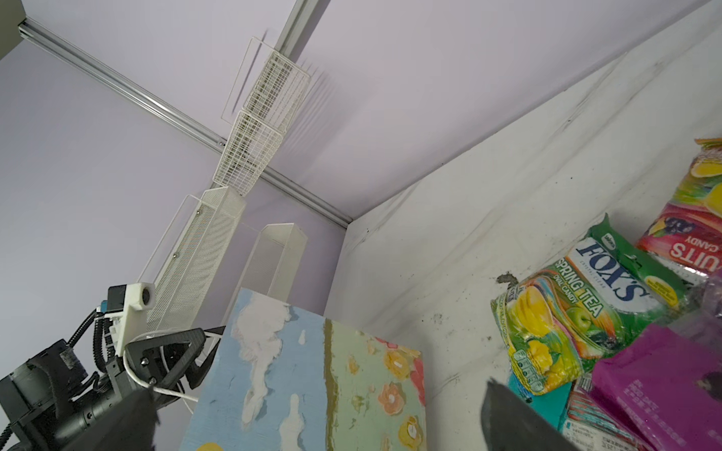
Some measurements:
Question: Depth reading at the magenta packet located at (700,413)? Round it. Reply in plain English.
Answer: Depth: 9 inches.

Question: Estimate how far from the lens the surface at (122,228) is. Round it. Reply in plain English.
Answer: The camera is 28 inches from the surface at (122,228).

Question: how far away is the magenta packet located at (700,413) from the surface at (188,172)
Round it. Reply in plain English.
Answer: approx 36 inches

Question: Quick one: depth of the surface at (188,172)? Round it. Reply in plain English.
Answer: It's about 33 inches away.

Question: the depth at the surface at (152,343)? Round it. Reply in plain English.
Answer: The surface at (152,343) sits about 13 inches away.

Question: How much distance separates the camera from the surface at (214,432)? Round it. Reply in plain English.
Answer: Close to 13 inches.

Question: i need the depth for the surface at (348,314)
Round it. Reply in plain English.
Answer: Estimated at 31 inches.

